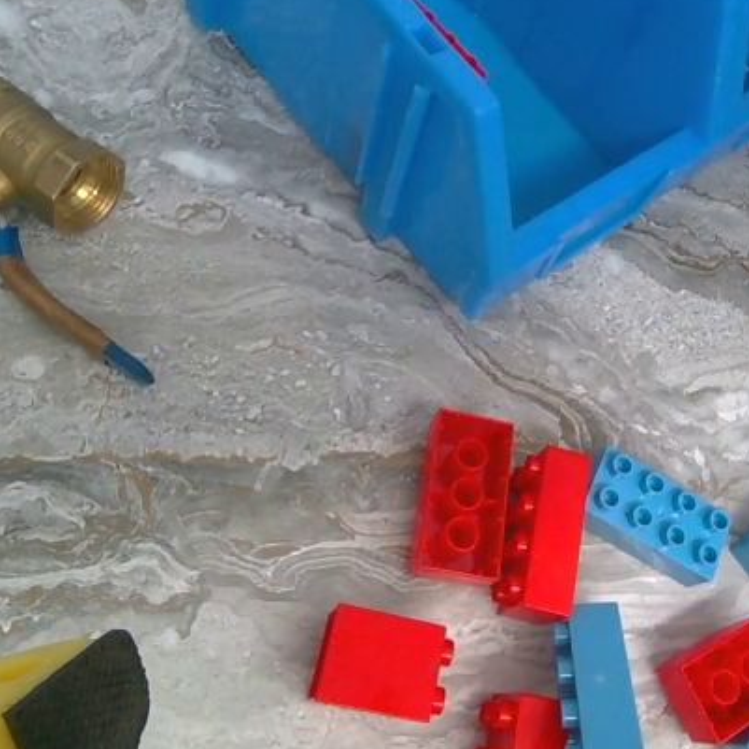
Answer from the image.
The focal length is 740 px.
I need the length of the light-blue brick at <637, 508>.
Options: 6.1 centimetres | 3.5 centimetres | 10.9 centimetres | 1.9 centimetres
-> 6.1 centimetres
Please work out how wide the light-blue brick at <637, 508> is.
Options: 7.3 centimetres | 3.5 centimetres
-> 3.5 centimetres
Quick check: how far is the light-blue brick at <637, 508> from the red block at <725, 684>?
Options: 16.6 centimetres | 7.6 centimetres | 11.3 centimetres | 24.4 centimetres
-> 7.6 centimetres
